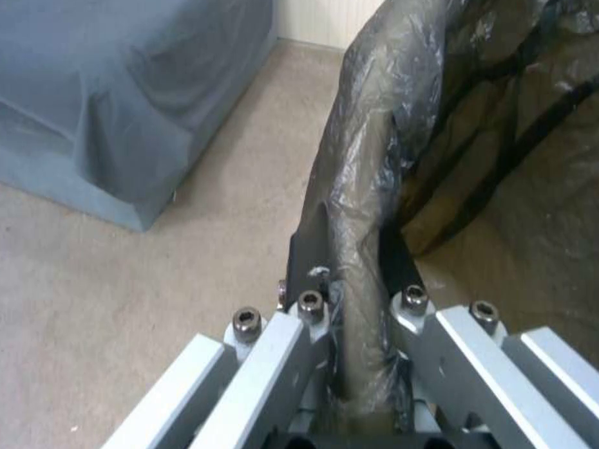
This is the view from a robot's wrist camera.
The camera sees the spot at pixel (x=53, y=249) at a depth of 0.662 metres.
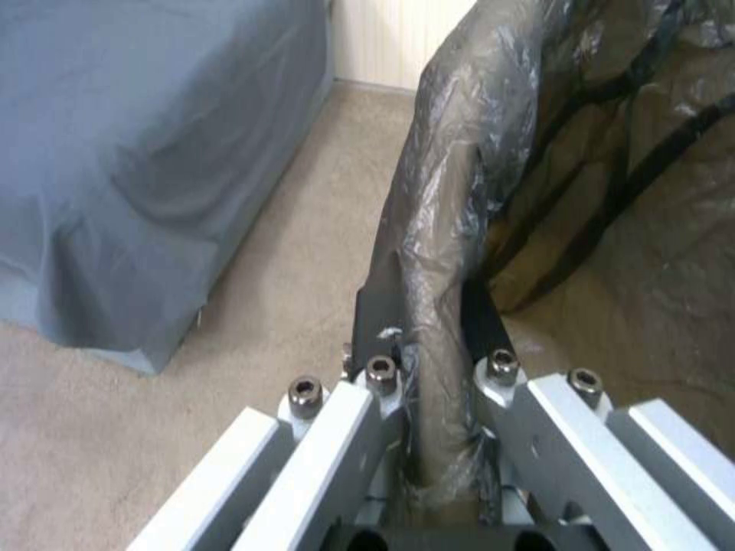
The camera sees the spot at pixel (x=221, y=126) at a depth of 0.544 metres.
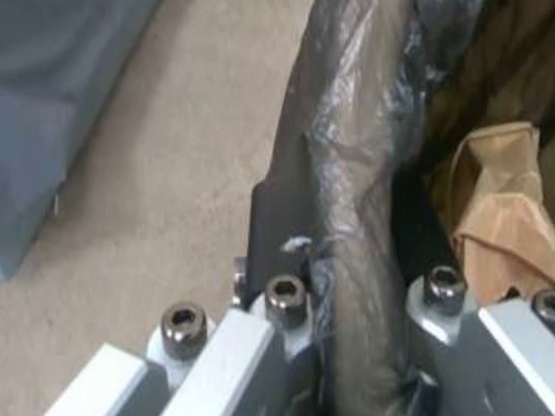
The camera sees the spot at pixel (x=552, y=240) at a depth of 0.224 metres.
